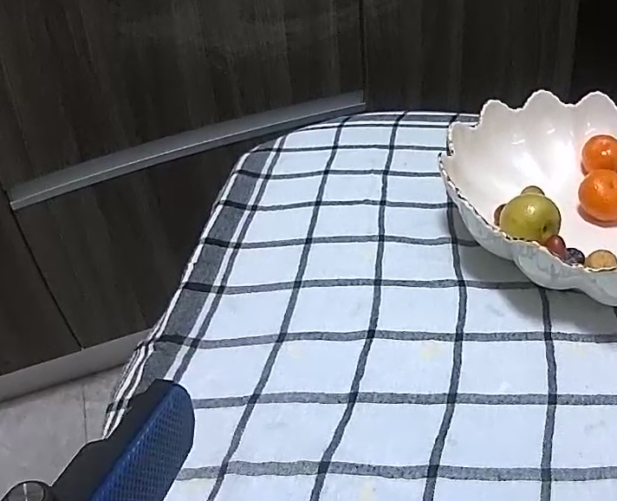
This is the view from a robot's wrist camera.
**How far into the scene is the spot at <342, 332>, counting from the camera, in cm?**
36.5 cm

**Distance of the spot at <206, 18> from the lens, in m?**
0.676 m

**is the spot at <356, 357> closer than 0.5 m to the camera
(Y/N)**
Y

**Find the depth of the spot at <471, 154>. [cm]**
45.3 cm

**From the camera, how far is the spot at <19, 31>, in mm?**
596 mm

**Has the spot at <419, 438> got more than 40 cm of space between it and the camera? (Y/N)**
N

